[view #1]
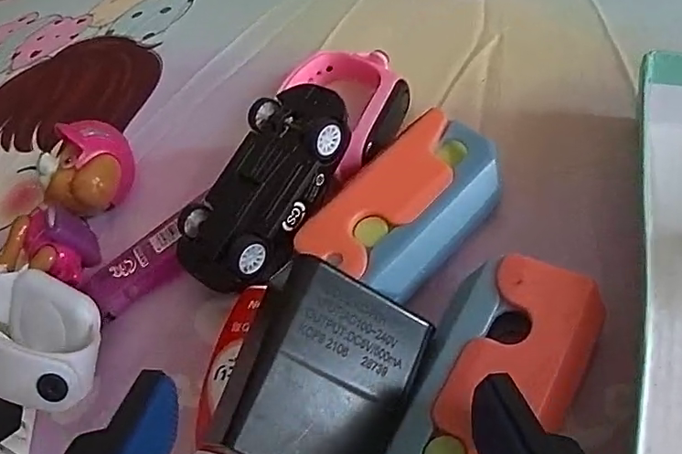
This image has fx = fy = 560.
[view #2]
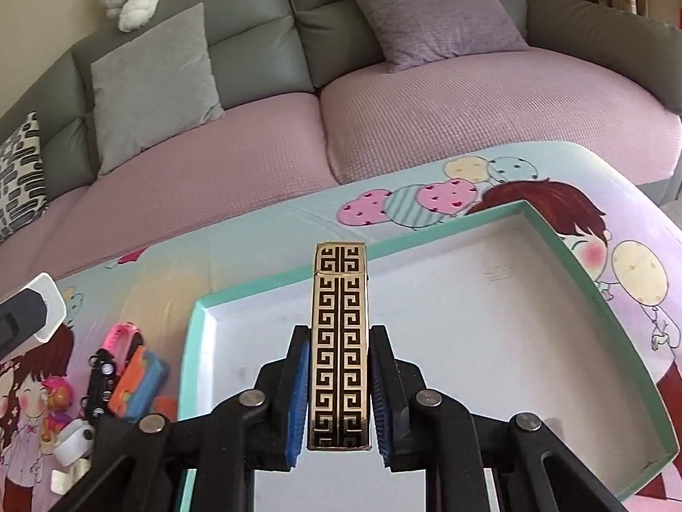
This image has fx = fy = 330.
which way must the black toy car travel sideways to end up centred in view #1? right
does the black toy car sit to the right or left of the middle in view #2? left
